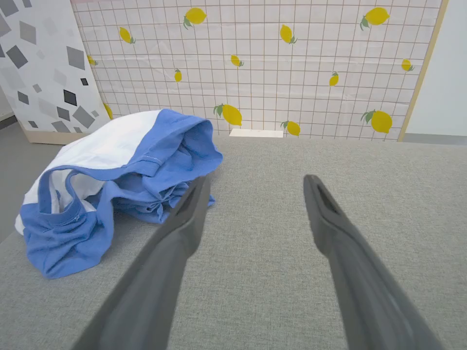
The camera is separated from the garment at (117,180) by 28.7 centimeters.
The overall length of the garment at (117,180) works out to 25.8 centimeters.
